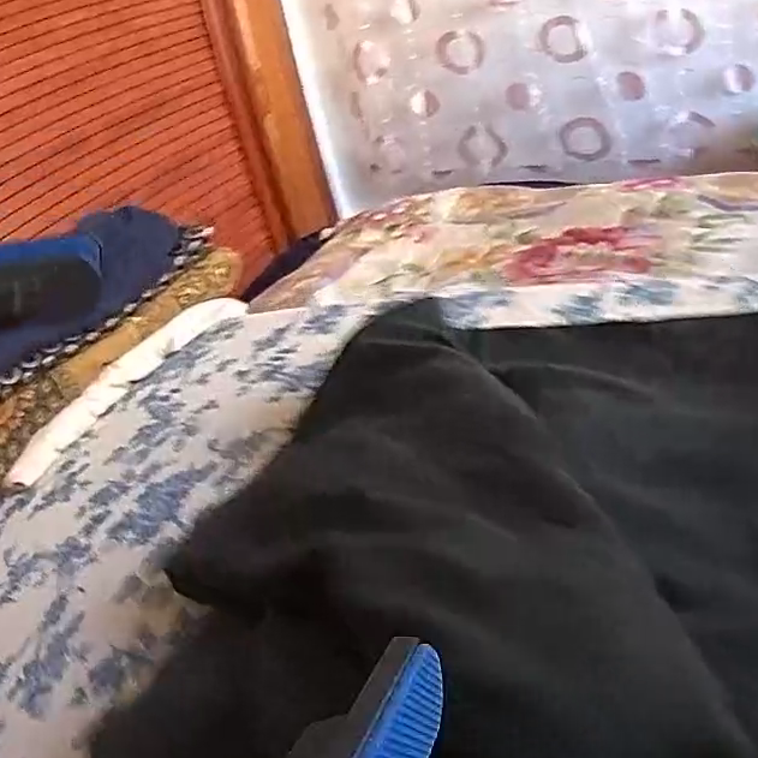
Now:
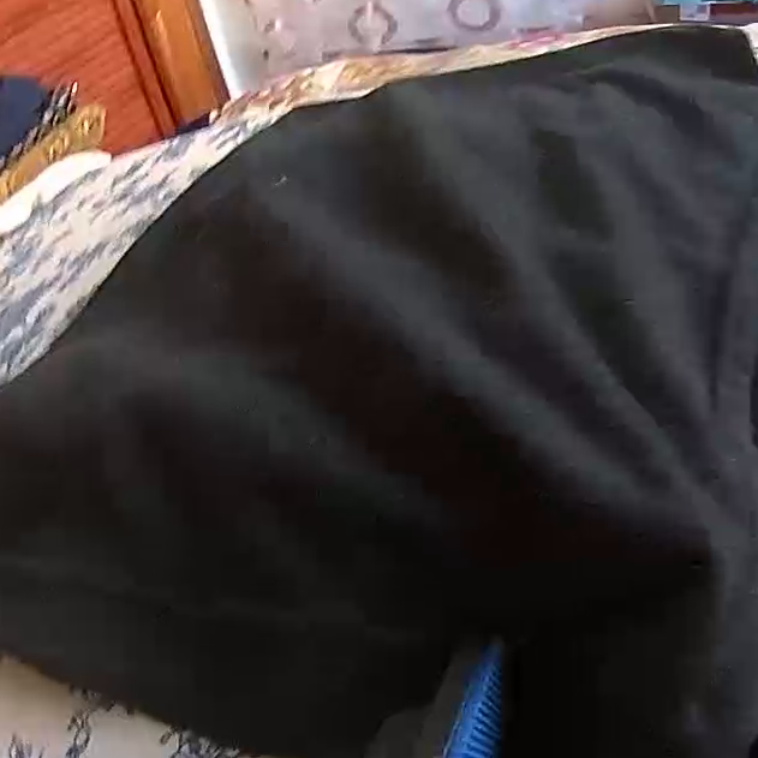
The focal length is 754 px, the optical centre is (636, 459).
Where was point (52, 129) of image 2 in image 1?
[184, 273]
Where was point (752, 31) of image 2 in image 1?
out of view
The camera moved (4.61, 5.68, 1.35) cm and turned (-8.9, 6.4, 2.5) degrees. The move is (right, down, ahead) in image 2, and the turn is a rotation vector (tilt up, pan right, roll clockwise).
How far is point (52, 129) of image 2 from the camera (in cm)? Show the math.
In image 1: (184, 273)
Lens distortion: too large to triangulate
Depth ≈ 40.0 cm
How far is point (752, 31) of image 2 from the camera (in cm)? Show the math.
In image 1: out of view, so can't triangulate
Depth ≈ 115.9 cm
